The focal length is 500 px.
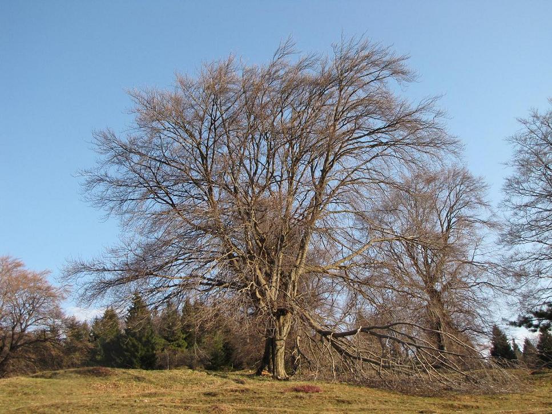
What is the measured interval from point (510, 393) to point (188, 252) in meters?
8.69

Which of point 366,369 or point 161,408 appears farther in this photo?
point 366,369

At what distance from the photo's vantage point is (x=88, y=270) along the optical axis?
14570 millimetres

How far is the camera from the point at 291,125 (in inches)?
602

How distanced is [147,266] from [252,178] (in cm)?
404

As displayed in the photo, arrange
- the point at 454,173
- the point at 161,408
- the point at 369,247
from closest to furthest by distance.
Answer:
the point at 161,408 → the point at 369,247 → the point at 454,173

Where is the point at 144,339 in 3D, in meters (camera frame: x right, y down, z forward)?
(-8.64, 8.70, 32.56)

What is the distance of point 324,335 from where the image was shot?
13695 mm

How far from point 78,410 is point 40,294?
30.3 metres

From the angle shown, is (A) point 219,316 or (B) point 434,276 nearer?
(A) point 219,316

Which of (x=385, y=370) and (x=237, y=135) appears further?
(x=237, y=135)

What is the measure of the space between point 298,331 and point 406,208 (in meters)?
5.56

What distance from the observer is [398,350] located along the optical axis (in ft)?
41.8

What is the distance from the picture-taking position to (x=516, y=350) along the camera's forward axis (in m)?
28.9

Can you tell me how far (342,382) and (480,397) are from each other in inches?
135

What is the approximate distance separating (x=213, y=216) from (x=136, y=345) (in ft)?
78.2

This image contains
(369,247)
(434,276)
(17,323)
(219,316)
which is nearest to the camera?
(219,316)

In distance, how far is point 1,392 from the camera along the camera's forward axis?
12.3 metres

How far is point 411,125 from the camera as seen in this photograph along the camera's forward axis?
15453 millimetres

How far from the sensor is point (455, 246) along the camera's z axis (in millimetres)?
17359

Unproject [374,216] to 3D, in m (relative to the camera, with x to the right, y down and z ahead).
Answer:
(3.07, 0.29, 15.43)

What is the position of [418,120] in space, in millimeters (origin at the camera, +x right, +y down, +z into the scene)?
(4417, -2677, 15383)

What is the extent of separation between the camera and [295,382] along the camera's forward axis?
41.9ft
